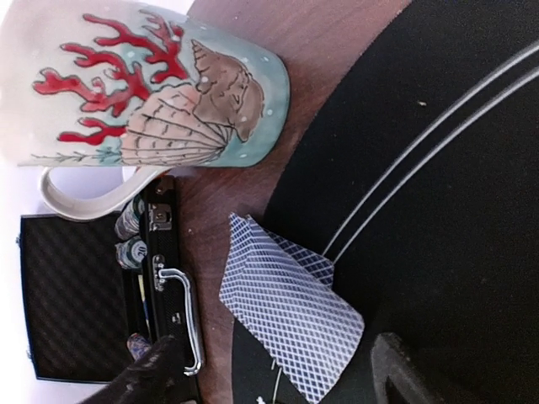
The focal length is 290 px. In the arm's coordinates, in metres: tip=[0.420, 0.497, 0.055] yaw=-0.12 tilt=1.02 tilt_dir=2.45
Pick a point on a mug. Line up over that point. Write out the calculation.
Mug: pixel (111, 83)
Spot straight below the gripper: (326, 336)
Gap right in the picture: about -0.026 m
Gap up in the picture: about 0.099 m
Picture right, in the arm's axes = (cos(yaw), sin(yaw)) = (cos(-0.12), sin(-0.12)) = (0.993, -0.120)
Picture up, in the arm's axes = (-sin(yaw), cos(yaw)) = (0.120, 0.993)
Move = gap right * picture right + gap up * picture up = -0.026 * (0.993, -0.120) + 0.099 * (0.120, 0.993) = (-0.014, 0.101) m
Goal = tip + move = (0.420, 0.497) + (-0.014, 0.101) = (0.406, 0.598) m
Distance to move = sqrt((-0.014)^2 + 0.101^2) = 0.102 m
Lined up already (within 0.02 m)? 0.102 >= 0.02, so no
